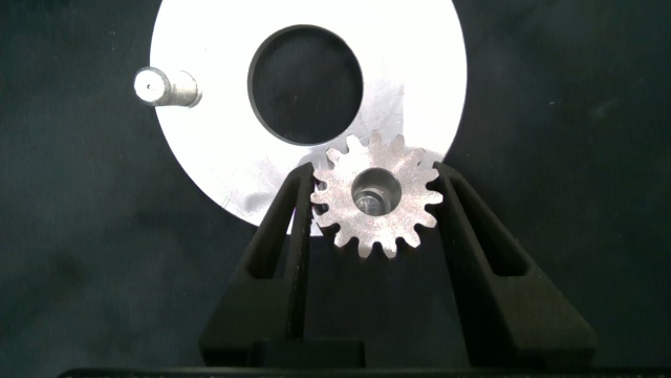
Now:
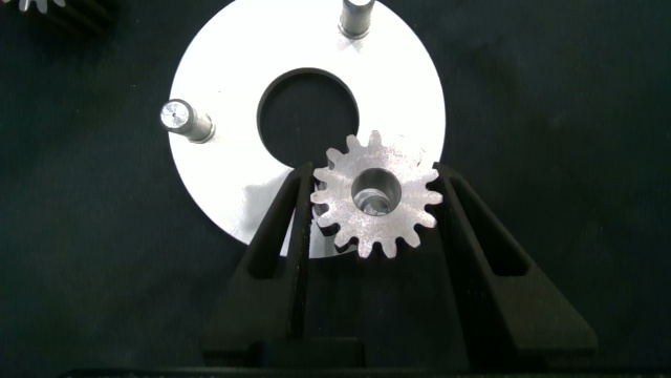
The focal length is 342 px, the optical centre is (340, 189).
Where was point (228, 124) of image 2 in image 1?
[216, 89]
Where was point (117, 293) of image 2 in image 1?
[116, 247]
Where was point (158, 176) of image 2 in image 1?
[147, 138]
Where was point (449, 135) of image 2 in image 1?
[467, 118]
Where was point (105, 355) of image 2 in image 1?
[110, 299]
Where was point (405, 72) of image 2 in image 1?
[424, 39]
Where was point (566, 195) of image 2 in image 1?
[589, 196]
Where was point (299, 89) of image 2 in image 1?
[296, 47]
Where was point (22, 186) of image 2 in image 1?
[12, 136]
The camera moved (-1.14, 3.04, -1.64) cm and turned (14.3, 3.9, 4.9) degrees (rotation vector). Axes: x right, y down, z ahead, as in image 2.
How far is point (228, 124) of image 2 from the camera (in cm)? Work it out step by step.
Match in image 1: (216, 89)
Lens distortion: small
Corrected for the turn = (216, 89) rotated by (-14.3, -3.9, -4.9) degrees = (190, 187)
Disparity in y = 187 - 124 = 63 px
Pixels from centre = 187 - 189 = -2 px
Depth = (focal length * move down - pixels from centre * move ahead) / disparity = (342 * 3.04 - (-2) * (-1.64)) / 63 = (1039.68 - 3.28) / 63 = 1036.4 / 63 = 16.5 cm
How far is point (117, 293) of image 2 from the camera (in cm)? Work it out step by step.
Match in image 1: (116, 247)
Lens distortion: small
Corrected for the turn = (116, 247) rotated by (-14.3, -3.9, -4.9) degrees = (69, 370)
Disparity in y = 370 - 293 = 77 px
Pixels from centre = 370 - 189 = 181 px
Depth = (focal length * move down - pixels from centre * move ahead) / disparity = (342 * 3.04 - 181 * (-1.64)) / 77 = (1039.68 - (-296.84)) / 77 = 1336.52 / 77 = 17.4 cm
